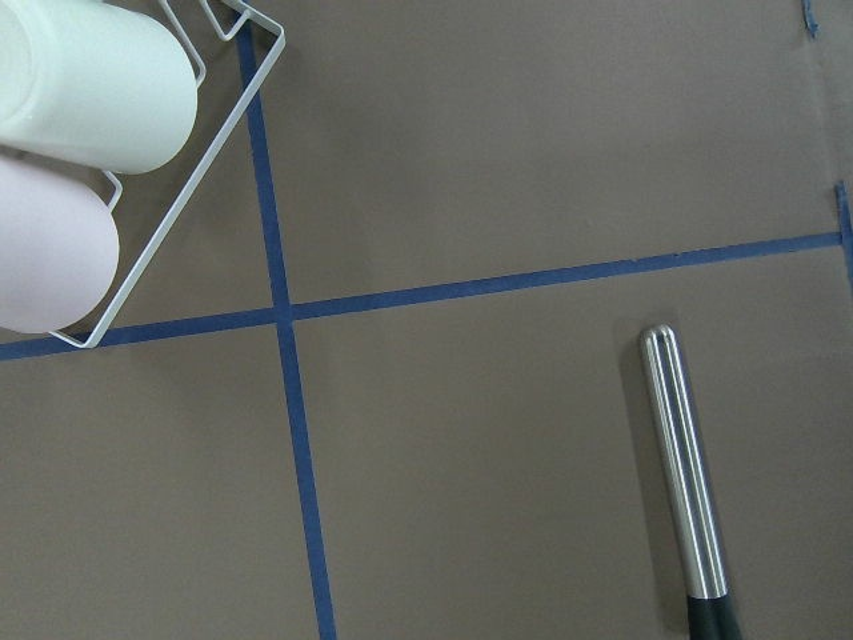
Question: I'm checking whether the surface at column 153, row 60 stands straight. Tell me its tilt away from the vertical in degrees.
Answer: 30 degrees

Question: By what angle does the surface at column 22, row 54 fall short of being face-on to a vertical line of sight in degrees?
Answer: 22 degrees

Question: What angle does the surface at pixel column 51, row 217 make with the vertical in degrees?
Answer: 16 degrees

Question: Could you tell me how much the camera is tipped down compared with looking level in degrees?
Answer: 81 degrees

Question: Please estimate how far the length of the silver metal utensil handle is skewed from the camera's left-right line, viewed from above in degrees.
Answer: 81 degrees

